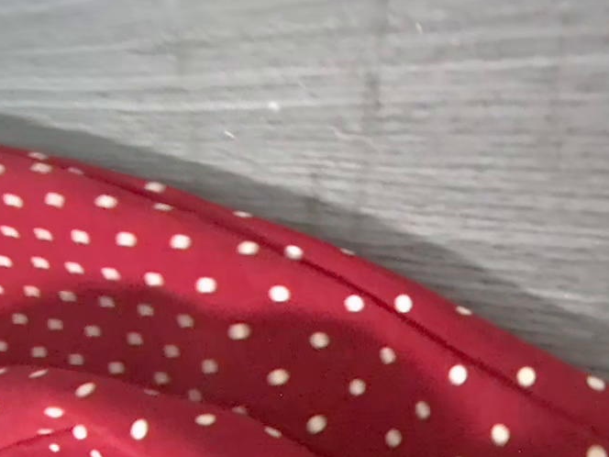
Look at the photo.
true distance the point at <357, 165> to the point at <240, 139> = 3.4 centimeters.
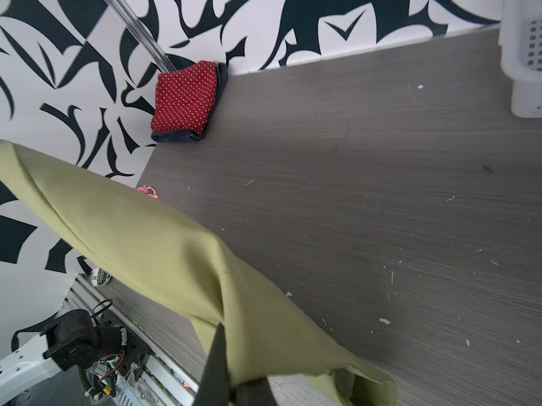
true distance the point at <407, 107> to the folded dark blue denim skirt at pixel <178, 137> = 56.4 centimeters.
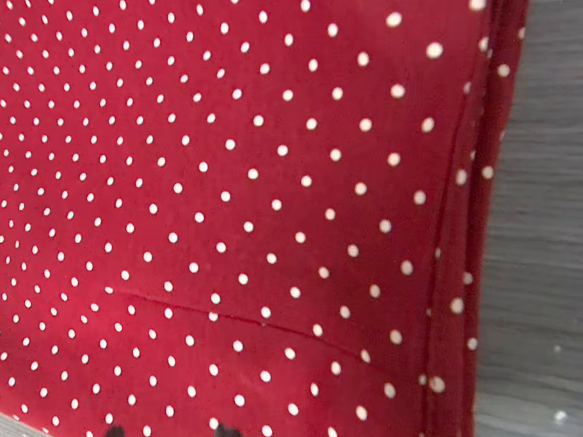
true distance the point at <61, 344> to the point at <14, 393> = 3.7 centimeters.
